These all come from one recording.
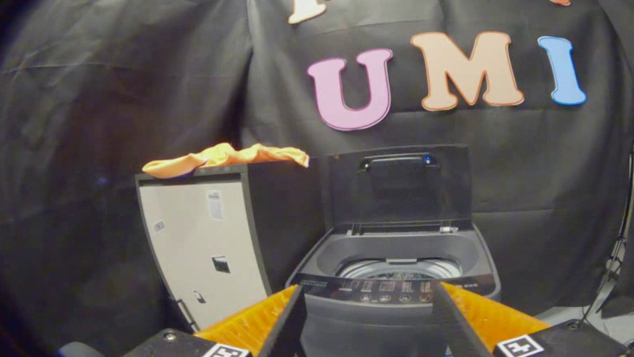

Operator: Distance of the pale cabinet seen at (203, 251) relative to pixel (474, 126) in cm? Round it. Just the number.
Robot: 83
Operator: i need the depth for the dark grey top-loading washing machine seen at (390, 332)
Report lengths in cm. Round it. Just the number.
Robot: 34
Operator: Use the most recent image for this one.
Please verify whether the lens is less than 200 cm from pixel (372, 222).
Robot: Yes.
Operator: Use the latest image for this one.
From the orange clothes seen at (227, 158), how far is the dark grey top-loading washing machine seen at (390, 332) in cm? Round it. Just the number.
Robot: 43
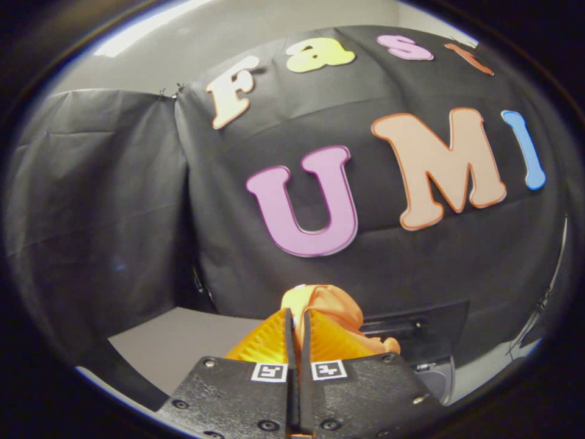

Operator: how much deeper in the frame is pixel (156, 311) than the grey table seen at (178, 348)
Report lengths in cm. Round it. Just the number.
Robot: 21
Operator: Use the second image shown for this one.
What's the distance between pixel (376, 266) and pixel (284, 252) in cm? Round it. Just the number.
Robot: 27
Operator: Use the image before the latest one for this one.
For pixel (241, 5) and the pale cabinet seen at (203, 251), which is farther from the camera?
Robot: pixel (241, 5)
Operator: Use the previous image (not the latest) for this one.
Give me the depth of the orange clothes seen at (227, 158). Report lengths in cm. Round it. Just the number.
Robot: 46
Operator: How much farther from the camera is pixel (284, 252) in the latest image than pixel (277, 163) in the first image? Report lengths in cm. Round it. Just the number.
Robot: 9
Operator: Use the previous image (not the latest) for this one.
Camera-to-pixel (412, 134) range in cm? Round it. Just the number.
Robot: 78
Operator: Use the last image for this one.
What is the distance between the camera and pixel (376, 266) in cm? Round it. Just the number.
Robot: 48
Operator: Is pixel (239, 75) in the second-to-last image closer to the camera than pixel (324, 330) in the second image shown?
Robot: No.
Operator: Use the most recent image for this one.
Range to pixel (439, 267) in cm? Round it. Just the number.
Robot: 41
